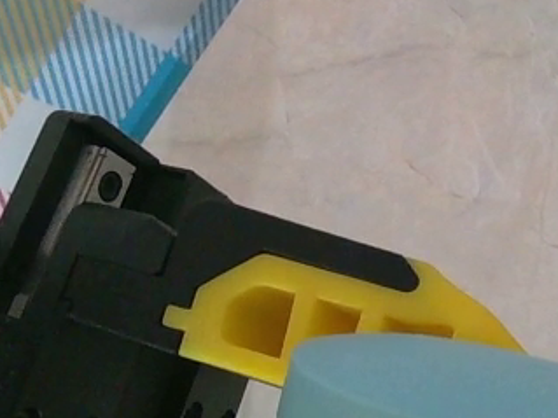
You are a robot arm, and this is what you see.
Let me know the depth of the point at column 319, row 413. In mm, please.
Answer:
74 mm
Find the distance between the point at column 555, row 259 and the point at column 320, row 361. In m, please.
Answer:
0.305 m
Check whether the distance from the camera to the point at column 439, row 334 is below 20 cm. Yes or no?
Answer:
Yes
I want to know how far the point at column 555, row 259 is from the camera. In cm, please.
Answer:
35.2 cm
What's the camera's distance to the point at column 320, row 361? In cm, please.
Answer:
8.3 cm
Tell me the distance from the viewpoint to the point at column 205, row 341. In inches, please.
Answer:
4.4 in
